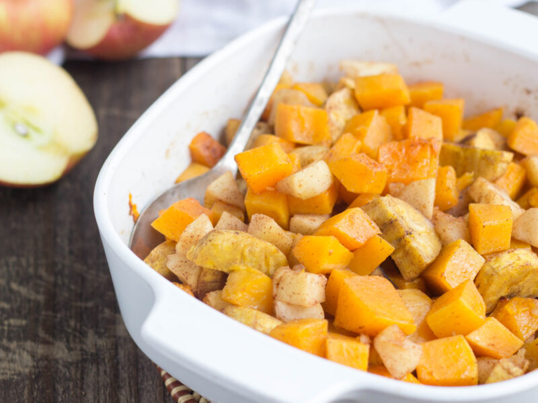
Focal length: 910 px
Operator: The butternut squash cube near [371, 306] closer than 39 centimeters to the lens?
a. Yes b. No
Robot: a. Yes
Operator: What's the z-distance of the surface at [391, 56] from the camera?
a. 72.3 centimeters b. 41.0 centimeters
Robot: b. 41.0 centimeters
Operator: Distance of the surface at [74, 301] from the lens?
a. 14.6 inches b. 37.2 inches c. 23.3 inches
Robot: a. 14.6 inches
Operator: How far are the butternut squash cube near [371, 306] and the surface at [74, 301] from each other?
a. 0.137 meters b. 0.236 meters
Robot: a. 0.137 meters
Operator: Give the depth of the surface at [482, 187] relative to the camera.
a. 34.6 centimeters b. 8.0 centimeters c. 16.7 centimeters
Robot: a. 34.6 centimeters
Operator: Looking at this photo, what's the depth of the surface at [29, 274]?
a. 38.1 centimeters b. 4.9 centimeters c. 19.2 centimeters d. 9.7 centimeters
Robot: a. 38.1 centimeters
